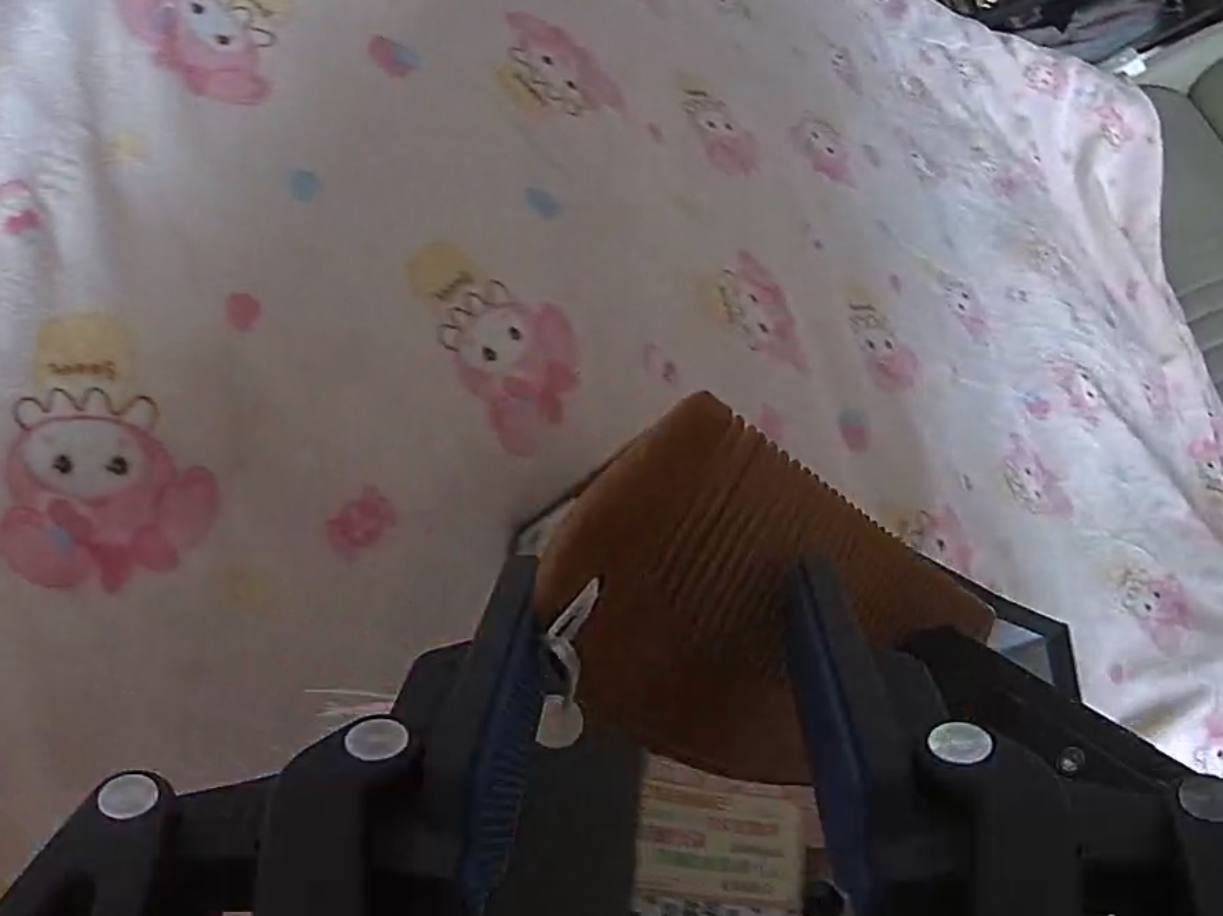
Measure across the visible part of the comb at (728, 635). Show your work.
Physical size ≈ 5.0 cm
Edge pixels: (645, 747), (836, 493)
Size in the image = √((836 - 645)² + (747 - 493)²) = 318 px
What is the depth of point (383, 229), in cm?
36.7
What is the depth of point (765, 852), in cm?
27.8
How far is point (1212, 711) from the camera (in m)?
0.554
